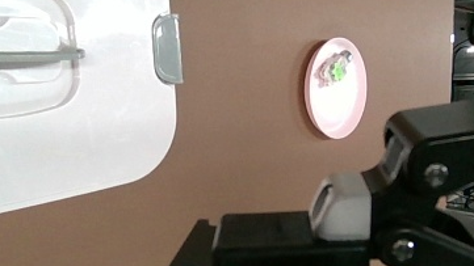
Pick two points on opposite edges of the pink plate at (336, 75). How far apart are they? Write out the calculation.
True span ≈ 18.1 cm
Edges: (335, 38), (335, 138)
Span in the image = 138 - 38 = 100 px
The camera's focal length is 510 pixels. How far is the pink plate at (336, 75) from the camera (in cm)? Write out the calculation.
Distance from the camera = focal length * true span / span in the image = 510 * 18.1 / 100 = 92.3 cm
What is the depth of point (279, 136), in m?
0.84
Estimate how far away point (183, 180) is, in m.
0.70
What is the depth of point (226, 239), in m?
0.13
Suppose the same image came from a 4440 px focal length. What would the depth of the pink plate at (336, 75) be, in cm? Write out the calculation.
Distance from the camera = focal length * true span / span in the image = 4440 * 18.1 / 100 = 803.6 cm
